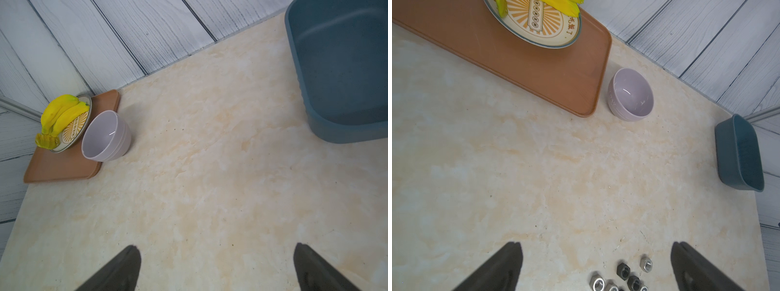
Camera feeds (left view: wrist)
how much do we shift the wrist sideways to center the fingers on the lavender bowl at x=104, y=135
Something like 29.2 centimeters to the left.
Is the separation between the dark teal storage box at x=365, y=63 and the tool tip below 10 centimeters?
No
Tell me the along-axis distance from the gripper's tips to the lavender bowl at x=104, y=135.
Still 32.7 centimeters.
